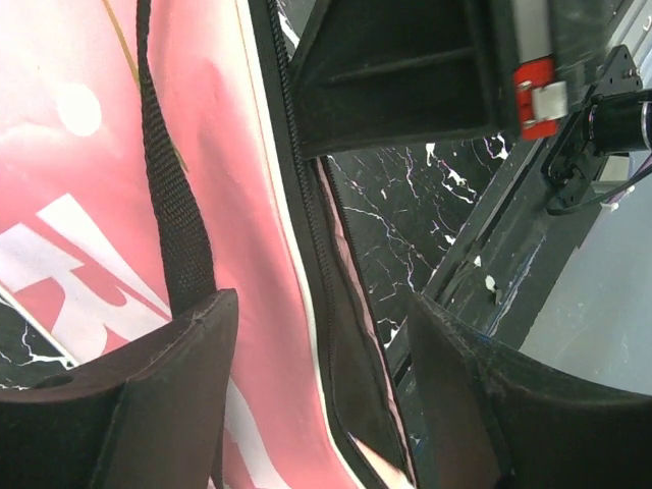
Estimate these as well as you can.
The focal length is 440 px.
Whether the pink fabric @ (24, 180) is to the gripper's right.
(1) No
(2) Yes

1

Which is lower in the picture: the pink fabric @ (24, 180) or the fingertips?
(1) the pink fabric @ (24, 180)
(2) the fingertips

2

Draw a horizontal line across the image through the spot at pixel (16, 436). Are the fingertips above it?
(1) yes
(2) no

1

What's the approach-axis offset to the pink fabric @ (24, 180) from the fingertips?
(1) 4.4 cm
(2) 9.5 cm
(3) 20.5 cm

2

